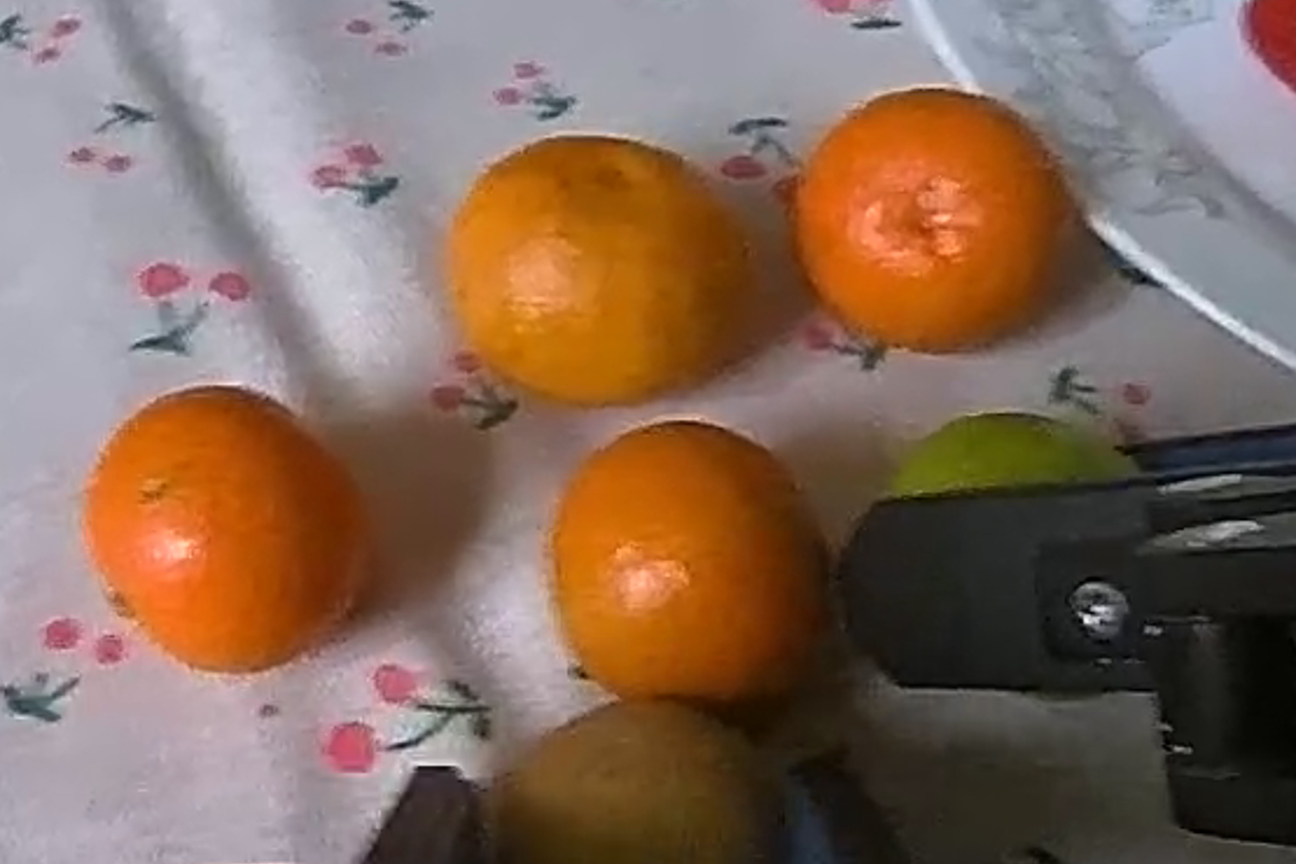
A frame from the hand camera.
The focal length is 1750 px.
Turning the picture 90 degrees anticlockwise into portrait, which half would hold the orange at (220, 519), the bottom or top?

bottom

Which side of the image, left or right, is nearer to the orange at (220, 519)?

left

